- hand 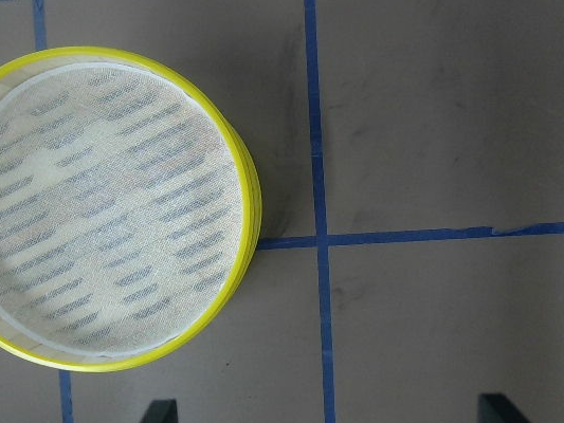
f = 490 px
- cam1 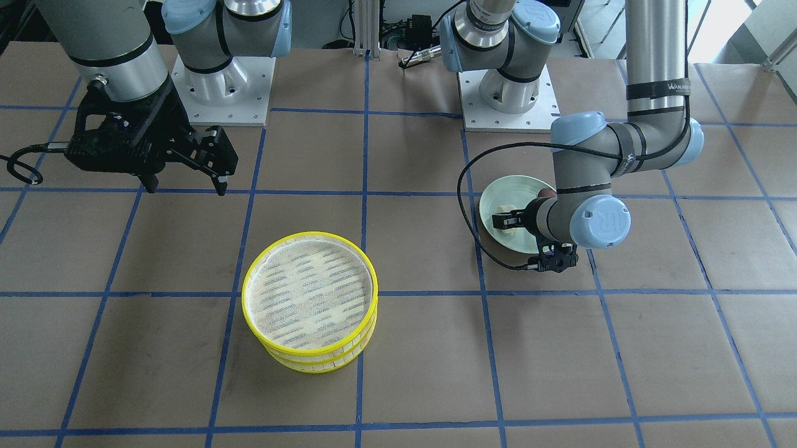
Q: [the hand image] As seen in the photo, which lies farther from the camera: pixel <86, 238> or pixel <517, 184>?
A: pixel <517, 184>
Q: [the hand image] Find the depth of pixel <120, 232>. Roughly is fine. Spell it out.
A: thirty-six centimetres
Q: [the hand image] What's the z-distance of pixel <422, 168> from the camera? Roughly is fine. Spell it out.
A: forty-four centimetres
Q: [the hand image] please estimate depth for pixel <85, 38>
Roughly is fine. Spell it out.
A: forty-four centimetres
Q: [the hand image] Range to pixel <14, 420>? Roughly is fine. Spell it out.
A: forty-six centimetres
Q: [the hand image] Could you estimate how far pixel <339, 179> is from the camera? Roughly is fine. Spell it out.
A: forty-four centimetres
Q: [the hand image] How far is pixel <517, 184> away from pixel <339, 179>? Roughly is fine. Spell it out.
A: sixteen centimetres
